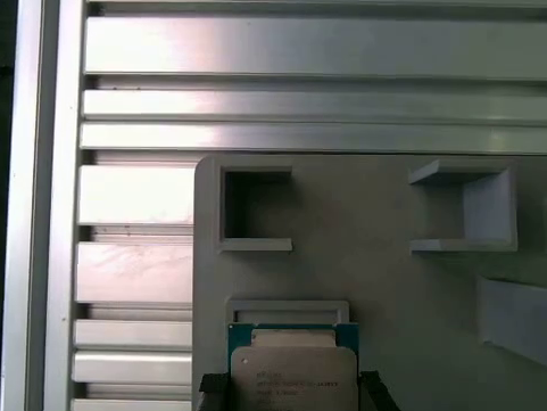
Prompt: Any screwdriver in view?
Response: No, none visible.

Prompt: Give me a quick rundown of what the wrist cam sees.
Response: A CPU with a metal lid and green board edge sits at the bottom of the frame between two black gripper fingers. Behind it is a grey plate with raised, bracket-like walls. The plate rests on a slotted silver metal surface that shows along the top and left.

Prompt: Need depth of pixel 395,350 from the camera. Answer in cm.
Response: About 22.1cm

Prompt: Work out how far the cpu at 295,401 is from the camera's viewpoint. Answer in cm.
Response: About 14.9cm

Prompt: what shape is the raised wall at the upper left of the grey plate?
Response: Squared C, open on the right

